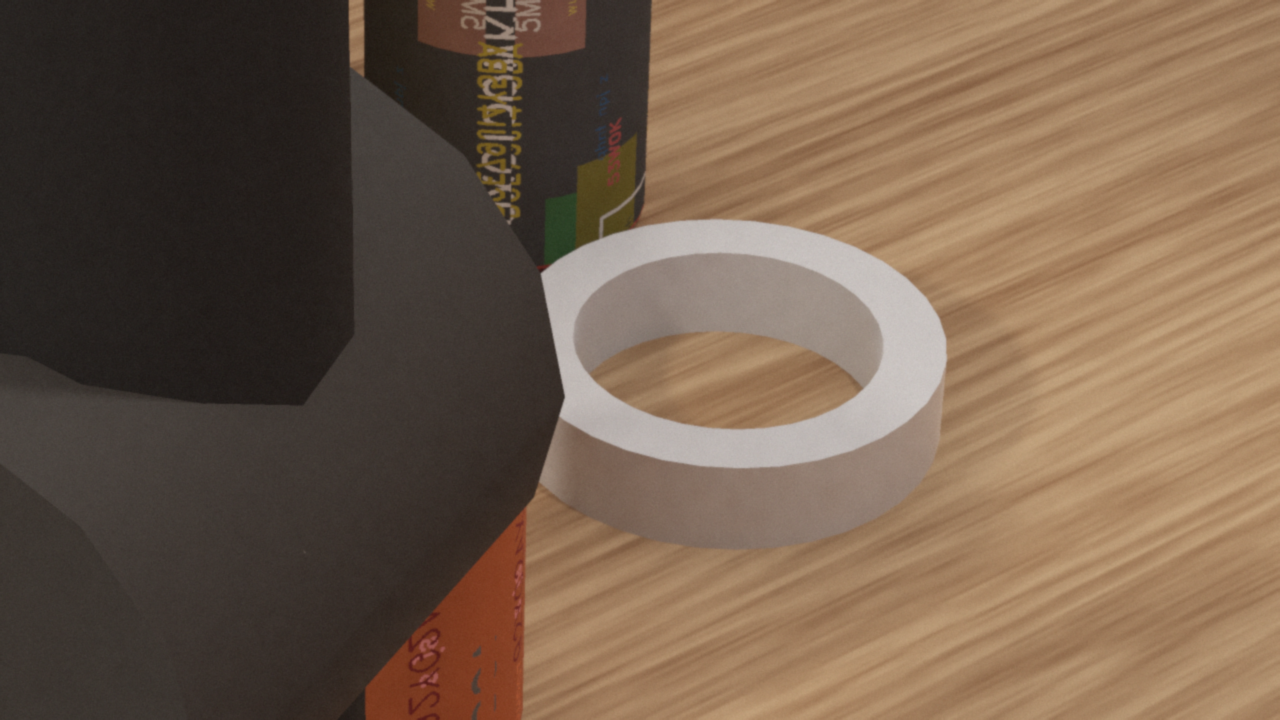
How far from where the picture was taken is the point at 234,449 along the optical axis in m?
0.627

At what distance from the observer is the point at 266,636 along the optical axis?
2.059 ft

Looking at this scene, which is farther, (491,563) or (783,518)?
(783,518)

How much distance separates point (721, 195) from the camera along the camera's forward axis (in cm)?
110.4

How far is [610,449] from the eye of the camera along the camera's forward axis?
97.0 cm

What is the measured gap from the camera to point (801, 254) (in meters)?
1.037

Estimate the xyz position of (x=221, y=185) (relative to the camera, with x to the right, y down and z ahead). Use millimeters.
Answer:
(-62, -26, 607)

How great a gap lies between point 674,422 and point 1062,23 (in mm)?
262

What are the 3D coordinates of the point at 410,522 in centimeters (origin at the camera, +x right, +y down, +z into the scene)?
(-3.7, 2.6, 66.2)

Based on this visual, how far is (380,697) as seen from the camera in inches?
34.03

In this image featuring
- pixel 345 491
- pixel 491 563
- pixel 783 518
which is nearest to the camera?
pixel 345 491

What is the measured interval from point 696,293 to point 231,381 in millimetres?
423

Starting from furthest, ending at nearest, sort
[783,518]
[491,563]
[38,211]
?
[783,518]
[491,563]
[38,211]

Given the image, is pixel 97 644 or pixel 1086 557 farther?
pixel 1086 557

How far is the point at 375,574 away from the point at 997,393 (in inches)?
15.79

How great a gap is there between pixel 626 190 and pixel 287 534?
1.472 feet

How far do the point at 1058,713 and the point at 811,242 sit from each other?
0.165m

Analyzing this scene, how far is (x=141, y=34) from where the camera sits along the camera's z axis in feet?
1.925

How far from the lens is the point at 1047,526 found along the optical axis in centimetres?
98.7

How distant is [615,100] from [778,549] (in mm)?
138

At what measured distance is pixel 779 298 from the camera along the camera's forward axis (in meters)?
1.042

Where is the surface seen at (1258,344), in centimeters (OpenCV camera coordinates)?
(15.8, -0.4, 105.3)

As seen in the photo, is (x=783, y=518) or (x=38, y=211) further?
(x=783, y=518)
